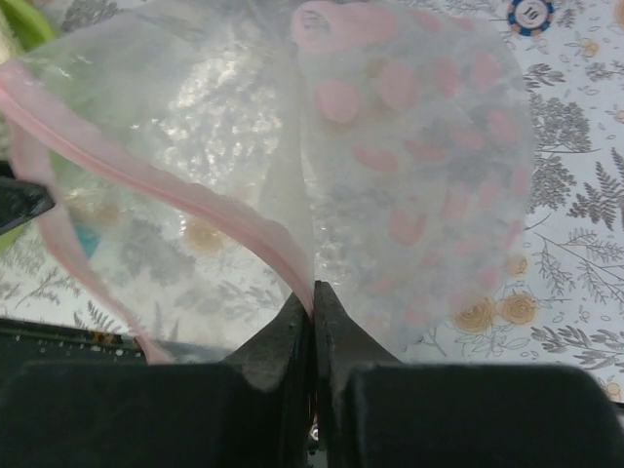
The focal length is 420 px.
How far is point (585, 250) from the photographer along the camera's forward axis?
0.367 metres

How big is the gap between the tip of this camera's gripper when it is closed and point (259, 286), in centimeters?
26.0

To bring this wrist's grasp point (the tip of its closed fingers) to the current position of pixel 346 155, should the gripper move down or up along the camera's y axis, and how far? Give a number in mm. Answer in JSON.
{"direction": "up", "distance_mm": 93}

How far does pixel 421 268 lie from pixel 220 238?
0.629ft

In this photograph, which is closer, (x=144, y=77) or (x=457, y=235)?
(x=457, y=235)

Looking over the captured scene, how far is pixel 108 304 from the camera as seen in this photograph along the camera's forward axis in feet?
1.381

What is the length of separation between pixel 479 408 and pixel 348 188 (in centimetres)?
36.7

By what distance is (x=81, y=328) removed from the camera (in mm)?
424

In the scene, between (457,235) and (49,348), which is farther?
(49,348)

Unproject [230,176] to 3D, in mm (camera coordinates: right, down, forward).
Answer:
(-78, -55, 407)

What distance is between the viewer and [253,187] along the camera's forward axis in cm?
40.3

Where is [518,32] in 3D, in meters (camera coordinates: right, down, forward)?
(0.188, -0.183, 0.381)

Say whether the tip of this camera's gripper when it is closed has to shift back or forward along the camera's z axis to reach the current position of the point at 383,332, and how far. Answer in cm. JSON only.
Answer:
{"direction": "forward", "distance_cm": 23.7}

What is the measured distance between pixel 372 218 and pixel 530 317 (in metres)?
0.166

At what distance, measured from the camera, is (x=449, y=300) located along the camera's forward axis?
380 millimetres

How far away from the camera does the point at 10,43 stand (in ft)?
1.271

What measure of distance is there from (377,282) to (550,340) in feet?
0.526

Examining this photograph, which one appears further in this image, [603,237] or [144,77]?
[144,77]

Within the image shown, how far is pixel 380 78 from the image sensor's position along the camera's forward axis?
0.392m

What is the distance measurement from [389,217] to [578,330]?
0.193m

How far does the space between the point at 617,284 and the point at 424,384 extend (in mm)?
421

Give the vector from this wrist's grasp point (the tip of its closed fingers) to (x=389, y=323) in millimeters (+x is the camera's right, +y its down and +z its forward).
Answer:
(71, 62, 236)

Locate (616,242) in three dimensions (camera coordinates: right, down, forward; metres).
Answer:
(0.268, 0.007, 0.364)

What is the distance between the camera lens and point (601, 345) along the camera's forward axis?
0.362m

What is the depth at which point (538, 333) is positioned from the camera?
370 mm
